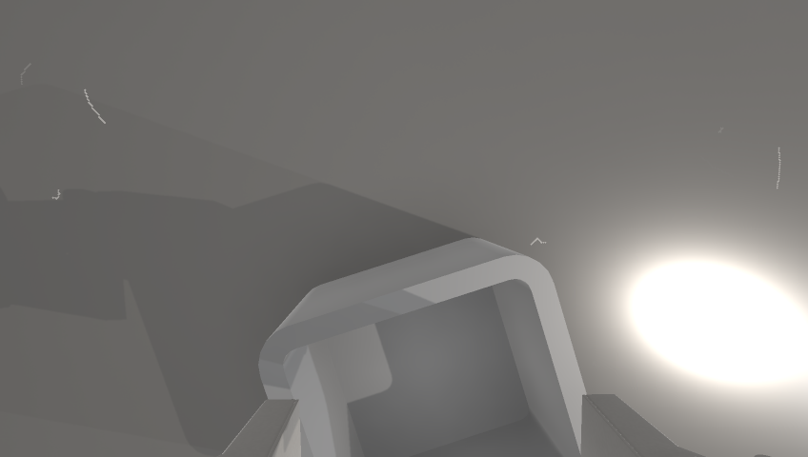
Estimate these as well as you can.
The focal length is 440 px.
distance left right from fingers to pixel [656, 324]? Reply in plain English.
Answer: Laterally, pixel [656, 324] lies away from the gripper tips by 107 mm right.
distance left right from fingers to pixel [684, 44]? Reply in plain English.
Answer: Laterally, pixel [684, 44] lies away from the gripper tips by 116 mm right.
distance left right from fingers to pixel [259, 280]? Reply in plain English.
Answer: Laterally, pixel [259, 280] lies away from the gripper tips by 73 mm left.
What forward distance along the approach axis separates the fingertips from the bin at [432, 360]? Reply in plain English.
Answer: The forward offset of the bin at [432, 360] from the gripper's fingertips along the tool axis is 76 mm.
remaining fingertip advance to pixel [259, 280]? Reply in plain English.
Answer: Counting only the direction the gripper points, pixel [259, 280] is ahead of the jaw tips by 78 mm.
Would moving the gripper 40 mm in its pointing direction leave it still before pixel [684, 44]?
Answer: Yes.
